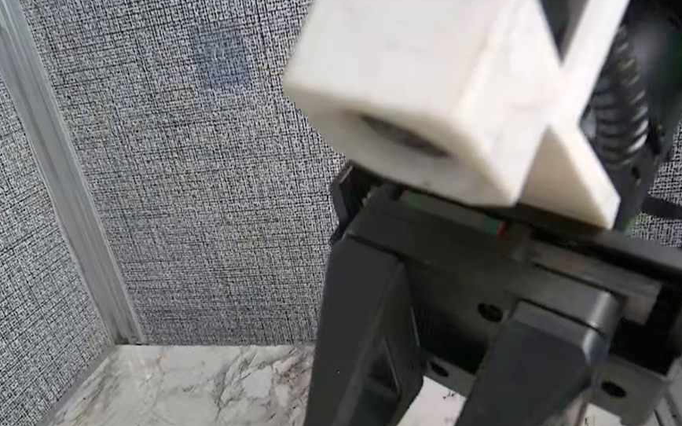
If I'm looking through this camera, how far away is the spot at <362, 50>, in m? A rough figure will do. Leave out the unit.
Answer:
0.08
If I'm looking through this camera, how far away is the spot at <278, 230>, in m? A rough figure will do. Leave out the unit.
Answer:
0.73
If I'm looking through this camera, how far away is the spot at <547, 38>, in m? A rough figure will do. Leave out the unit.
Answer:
0.07
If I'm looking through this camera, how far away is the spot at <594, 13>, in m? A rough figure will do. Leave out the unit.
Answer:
0.08
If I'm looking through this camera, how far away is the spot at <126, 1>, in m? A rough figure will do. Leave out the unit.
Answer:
0.66
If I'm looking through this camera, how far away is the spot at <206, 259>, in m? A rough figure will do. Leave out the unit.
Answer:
0.77
